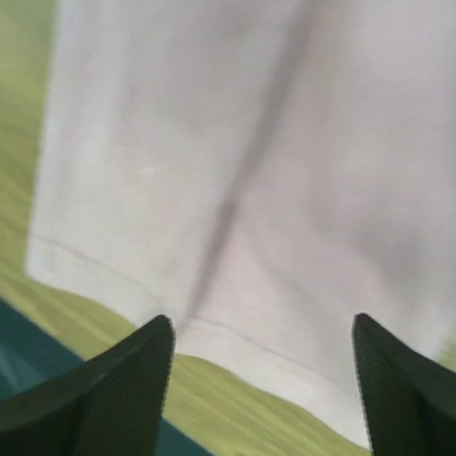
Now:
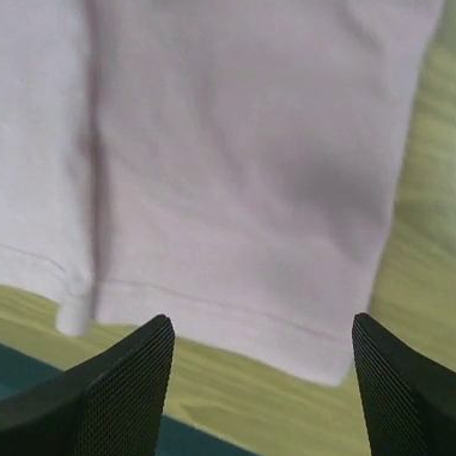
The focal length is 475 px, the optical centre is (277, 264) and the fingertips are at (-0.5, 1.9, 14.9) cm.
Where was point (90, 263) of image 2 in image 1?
[188, 300]
